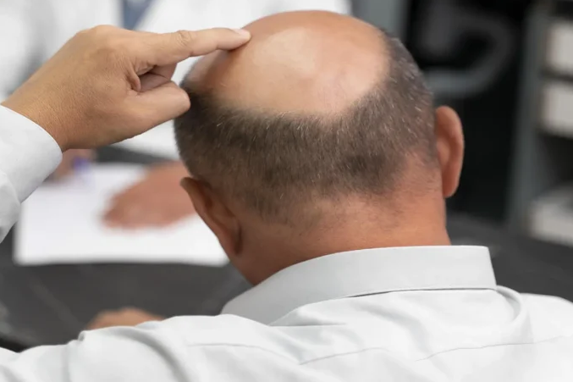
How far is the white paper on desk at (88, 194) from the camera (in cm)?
105.2
